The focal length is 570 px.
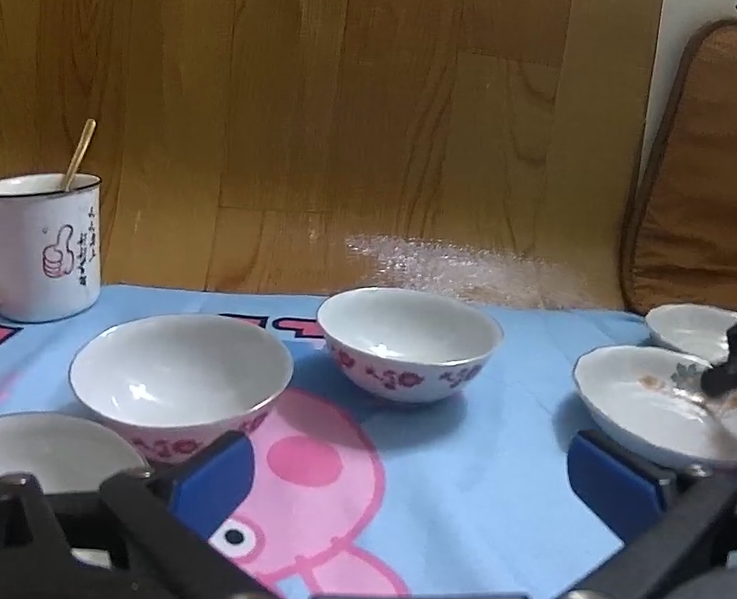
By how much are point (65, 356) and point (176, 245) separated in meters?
0.16

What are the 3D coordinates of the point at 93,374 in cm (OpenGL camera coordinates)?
(-11.5, -3.1, -21.5)

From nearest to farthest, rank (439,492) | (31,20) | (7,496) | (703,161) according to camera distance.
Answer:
(7,496)
(439,492)
(31,20)
(703,161)

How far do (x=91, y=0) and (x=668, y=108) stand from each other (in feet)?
1.66

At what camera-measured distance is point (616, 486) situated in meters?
0.11

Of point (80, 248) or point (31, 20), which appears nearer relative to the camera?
point (80, 248)

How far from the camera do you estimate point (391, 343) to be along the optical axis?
0.31 metres

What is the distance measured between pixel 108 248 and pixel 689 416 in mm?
431

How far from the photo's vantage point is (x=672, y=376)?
0.978 feet

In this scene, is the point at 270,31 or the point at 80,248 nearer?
the point at 80,248

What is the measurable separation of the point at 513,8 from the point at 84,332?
1.294 feet

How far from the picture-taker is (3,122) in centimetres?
41.0

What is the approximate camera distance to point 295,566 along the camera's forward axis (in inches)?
6.90

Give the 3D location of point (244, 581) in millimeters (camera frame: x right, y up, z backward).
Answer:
(-16, -36, -64)

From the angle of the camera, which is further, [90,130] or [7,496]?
[90,130]

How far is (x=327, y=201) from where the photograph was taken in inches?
18.01

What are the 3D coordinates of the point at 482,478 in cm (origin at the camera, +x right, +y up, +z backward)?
(4.7, -7.6, -22.7)

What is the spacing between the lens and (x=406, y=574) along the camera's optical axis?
0.17 meters

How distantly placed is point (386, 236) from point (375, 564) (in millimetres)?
319

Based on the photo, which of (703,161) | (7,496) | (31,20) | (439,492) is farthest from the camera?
(703,161)

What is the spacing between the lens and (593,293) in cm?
47.4

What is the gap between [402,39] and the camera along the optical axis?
412 millimetres

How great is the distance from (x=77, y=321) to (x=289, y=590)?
0.25 meters
